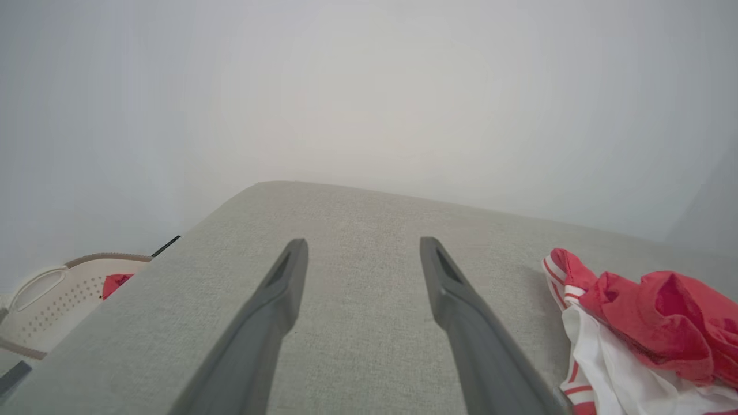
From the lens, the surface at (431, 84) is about 61 cm away.
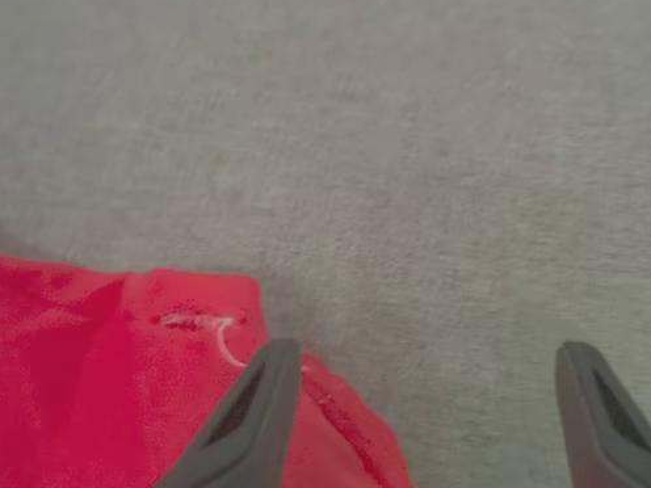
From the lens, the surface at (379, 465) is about 14 cm away.
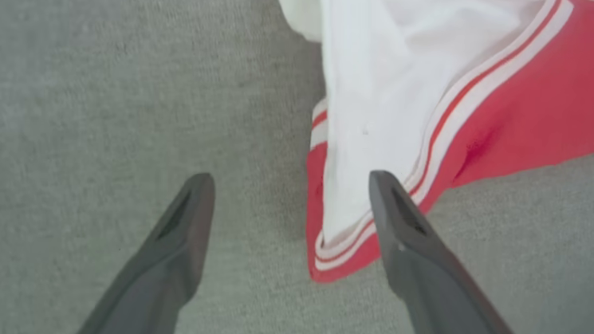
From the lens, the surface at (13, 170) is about 18 cm away.
